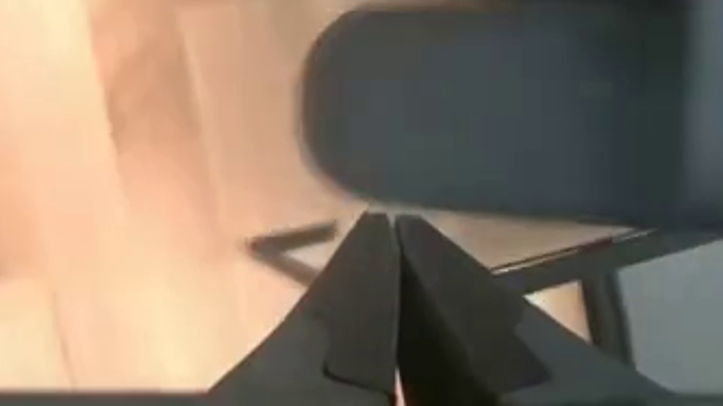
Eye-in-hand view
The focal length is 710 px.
Q: How far off is the surface at (578,100) from whoever took this picture in millimetres?
A: 268
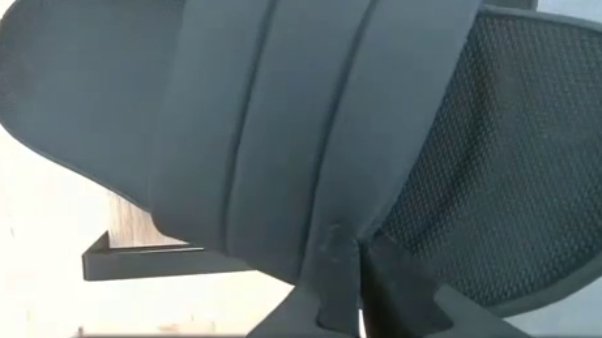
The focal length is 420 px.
Q: How far off is the surface at (310,308) from whoever took this picture in millimetres?
A: 63
